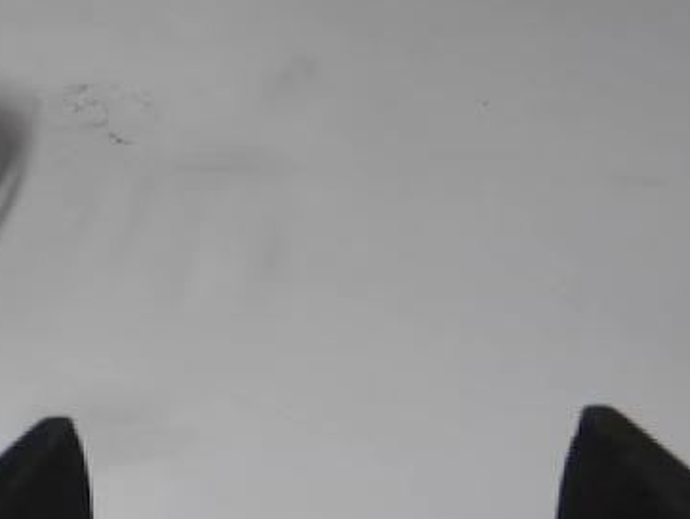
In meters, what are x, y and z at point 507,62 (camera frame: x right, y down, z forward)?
(0.089, -0.107, 0.514)

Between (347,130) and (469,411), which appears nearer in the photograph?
(469,411)

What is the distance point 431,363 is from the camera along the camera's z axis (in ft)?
1.245

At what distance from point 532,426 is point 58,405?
183 mm

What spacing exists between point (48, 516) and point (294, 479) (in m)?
0.246

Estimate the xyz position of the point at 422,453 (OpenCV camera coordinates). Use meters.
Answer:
(0.029, 0.073, 0.352)

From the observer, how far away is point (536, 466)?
35.2 centimetres

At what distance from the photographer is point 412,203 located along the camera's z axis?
438 millimetres

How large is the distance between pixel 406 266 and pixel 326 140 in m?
0.087

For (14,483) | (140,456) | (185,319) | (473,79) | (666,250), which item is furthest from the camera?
(473,79)

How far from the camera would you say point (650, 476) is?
0.325ft

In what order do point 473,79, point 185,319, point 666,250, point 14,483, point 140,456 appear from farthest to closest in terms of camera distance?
point 473,79 → point 666,250 → point 185,319 → point 140,456 → point 14,483

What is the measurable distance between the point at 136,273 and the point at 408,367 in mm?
123

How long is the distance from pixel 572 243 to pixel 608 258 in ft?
0.057

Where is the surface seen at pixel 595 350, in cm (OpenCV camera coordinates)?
(10.5, 3.8, 39.0)

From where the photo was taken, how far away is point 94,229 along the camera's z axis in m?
0.412

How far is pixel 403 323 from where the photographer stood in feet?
1.286

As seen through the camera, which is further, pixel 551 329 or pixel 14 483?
pixel 551 329

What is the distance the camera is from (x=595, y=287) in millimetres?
413

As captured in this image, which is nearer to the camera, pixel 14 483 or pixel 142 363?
pixel 14 483

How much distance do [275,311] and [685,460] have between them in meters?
0.172

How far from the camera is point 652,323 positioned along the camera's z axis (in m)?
0.403

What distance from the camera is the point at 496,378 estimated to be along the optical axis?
377mm
